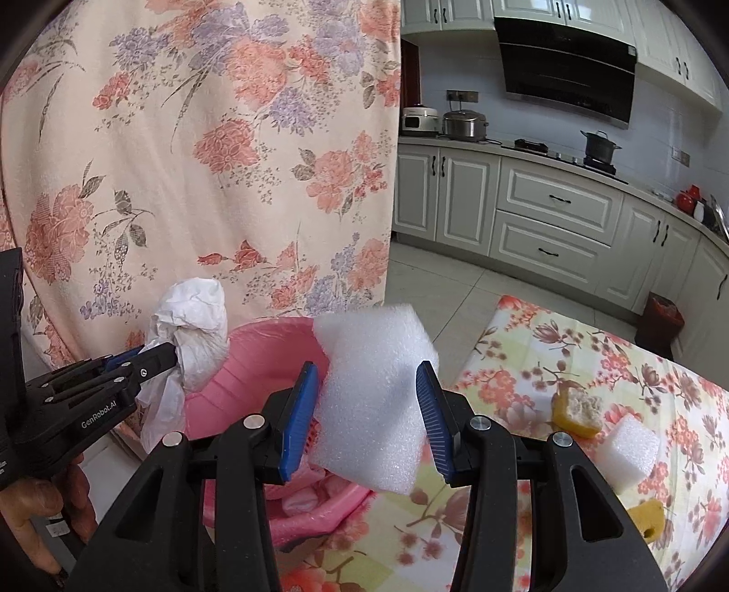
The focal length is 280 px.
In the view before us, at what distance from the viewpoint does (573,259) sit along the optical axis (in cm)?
125.5

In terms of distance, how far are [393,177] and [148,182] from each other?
47.1 cm

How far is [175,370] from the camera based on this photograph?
0.548ft

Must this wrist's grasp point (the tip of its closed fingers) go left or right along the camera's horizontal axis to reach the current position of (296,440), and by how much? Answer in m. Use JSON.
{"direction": "left", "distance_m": 0.023}

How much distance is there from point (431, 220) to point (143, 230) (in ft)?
5.65

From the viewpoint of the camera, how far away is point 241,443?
2.59 inches

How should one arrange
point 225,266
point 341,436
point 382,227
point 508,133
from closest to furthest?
1. point 341,436
2. point 225,266
3. point 382,227
4. point 508,133

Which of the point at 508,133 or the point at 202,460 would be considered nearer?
the point at 202,460

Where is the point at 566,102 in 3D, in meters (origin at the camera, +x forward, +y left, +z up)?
(1.100, -1.277, 1.272)

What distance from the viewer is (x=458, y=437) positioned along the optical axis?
71 mm

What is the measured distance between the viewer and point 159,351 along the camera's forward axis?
154 mm

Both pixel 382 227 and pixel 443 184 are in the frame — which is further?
pixel 443 184

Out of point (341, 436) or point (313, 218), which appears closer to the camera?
point (341, 436)

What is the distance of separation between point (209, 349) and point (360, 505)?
0.19 metres

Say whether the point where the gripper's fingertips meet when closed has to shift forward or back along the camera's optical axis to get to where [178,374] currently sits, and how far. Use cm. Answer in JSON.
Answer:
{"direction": "forward", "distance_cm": 3.9}

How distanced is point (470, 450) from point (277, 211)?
37.8cm

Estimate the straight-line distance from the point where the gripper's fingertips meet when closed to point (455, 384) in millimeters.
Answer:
227

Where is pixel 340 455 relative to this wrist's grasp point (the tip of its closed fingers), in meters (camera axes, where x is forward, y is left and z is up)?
(-0.018, 0.013, -0.032)

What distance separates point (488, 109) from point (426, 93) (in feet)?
1.71

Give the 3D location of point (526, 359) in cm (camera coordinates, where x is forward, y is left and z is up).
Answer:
(33.6, -22.0, -8.1)

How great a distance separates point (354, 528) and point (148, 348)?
8.92 inches

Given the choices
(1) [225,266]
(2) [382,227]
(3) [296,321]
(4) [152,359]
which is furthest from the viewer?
(2) [382,227]

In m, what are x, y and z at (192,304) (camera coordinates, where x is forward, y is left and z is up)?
(0.168, 0.120, -0.003)

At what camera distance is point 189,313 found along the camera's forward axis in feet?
0.54

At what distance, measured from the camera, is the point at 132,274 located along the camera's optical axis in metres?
0.24

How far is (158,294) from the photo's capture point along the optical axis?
0.917ft

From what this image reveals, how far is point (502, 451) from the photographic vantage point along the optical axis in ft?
0.20
